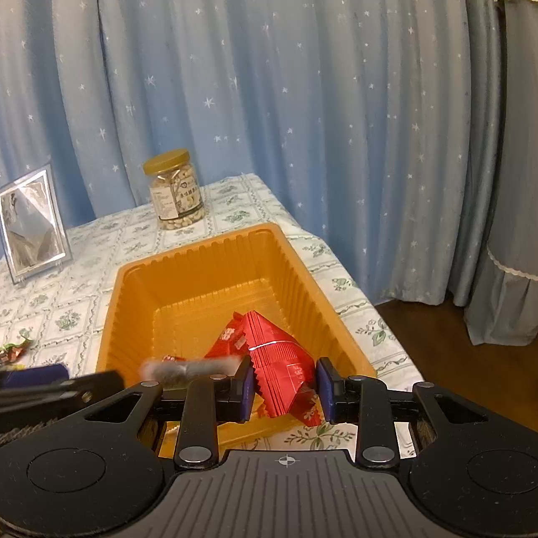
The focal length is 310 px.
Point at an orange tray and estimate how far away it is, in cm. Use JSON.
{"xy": [174, 300], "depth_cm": 39.2}
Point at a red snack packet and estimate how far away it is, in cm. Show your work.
Location: (283, 366)
Opposite edges: (269, 321), (300, 420)
Size in pixels = sqrt((300 - 269)^2 + (420 - 321)^2) = 104 px
Real size ≈ 4.5 cm
Distance from the camera = focal length * real size / size in pixels = 310 * 4.5 / 104 = 13.4 cm
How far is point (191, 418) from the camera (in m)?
0.071
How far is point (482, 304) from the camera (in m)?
1.126
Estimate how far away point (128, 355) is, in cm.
28.0
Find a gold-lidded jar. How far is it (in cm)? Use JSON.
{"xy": [174, 187], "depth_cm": 53.2}
